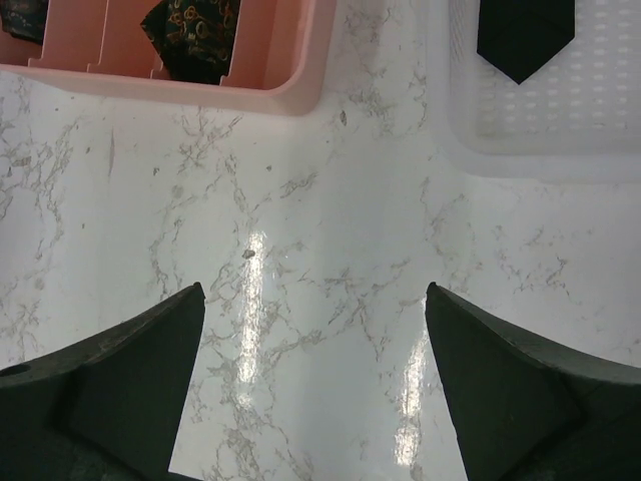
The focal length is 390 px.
1. How far back from the lens is pixel (390,455)? Give it in millimeters.
In this image, the depth of pixel (390,455) is roughly 343 mm.
2. How far back from the lens is pixel (162,264)? Give it in millimeters.
In this image, the depth of pixel (162,264) is roughly 389 mm.
3. How far back from the lens is pixel (505,400)? Give it in millimeters.
In this image, the depth of pixel (505,400) is roughly 87 mm.
4. How far back from the lens is pixel (359,224)? Give it in millimeters.
In this image, the depth of pixel (359,224) is roughly 346 mm.
5. How far back from the lens is pixel (92,363)? Give it in millimeters.
In this image, the depth of pixel (92,363) is roughly 81 mm.
6. How far back from the lens is pixel (518,84)? Give it in millimeters.
In this image, the depth of pixel (518,84) is roughly 311 mm.
7. Need depth of pixel (514,364) from the camera. Give it in millimeters.
From the lens, pixel (514,364) is about 83 mm away.
8. Could you work out the distance between pixel (514,364) and pixel (518,84)? Give it in millimeters.
The distance separating pixel (514,364) and pixel (518,84) is roughly 298 mm.
